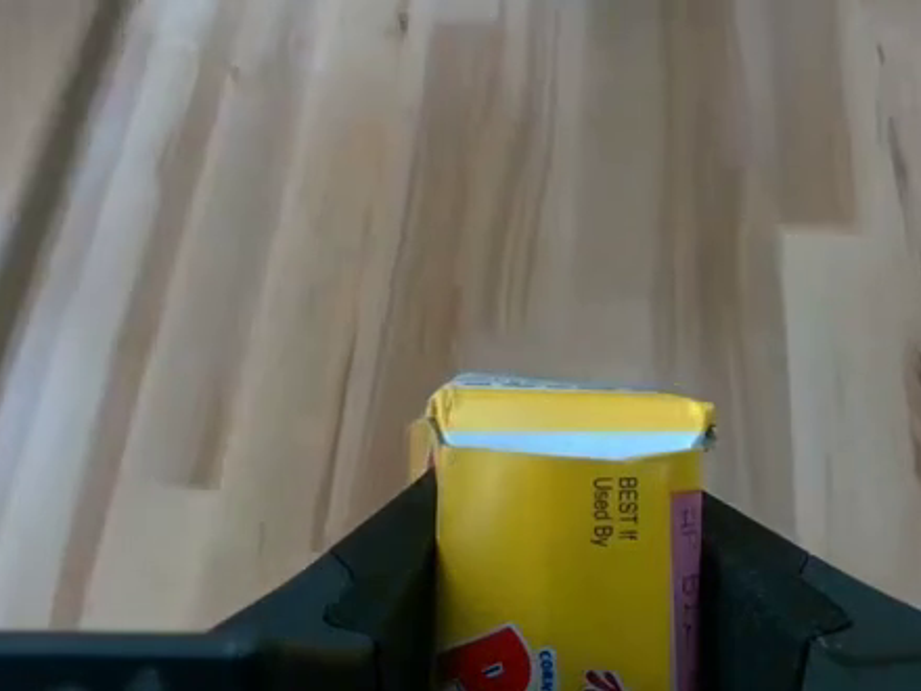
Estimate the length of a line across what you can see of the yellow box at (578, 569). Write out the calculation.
Actual span ≈ 2.8 cm
Endpoints: (441, 561), (698, 577)
Span in pixels = sqrt((698 - 441)^2 + (577 - 561)^2) = 257 px
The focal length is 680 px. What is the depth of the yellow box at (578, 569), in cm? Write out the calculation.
Depth = focal length * actual span / span in pixels = 680 * 2.8 / 257 = 7.4 cm
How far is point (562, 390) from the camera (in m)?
0.08
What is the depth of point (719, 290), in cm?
27.9
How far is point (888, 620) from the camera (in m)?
0.06
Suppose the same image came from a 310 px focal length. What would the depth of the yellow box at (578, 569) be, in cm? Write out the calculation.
Depth = focal length * actual span / span in pixels = 310 * 2.8 / 257 = 3.4 cm
